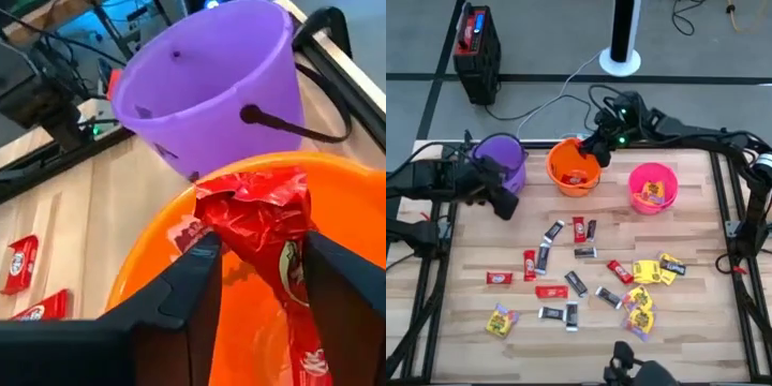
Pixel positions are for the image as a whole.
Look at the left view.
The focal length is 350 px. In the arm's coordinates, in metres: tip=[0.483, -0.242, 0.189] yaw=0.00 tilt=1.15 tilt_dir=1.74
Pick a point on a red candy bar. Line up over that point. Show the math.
Red candy bar: pixel (266, 231)
Spot straight below the gripper: (271, 250)
Offset right in the picture ≈ 0.001 m
Offset up in the picture ≈ 0.002 m
Picture right, in the arm's axes = (cos(yaw), sin(yaw)) = (cos(0.00), sin(0.00)) = (1.000, 0.000)
Picture up, in the arm's axes = (-sin(yaw), cos(yaw)) = (0.000, 1.000)
Move = offset right × picture right + offset up × picture up = 0.001 × (1.000, 0.000) + 0.002 × (0.000, 1.000) = (0.001, 0.002) m
Goal = tip + move = (0.483, -0.242) + (0.001, 0.002) = (0.484, -0.240) m
Length of the move = √(0.001² + 0.002²) = 0.002 m
Already lined up (within 0.02 m)? 0.002 < 0.02, so yes
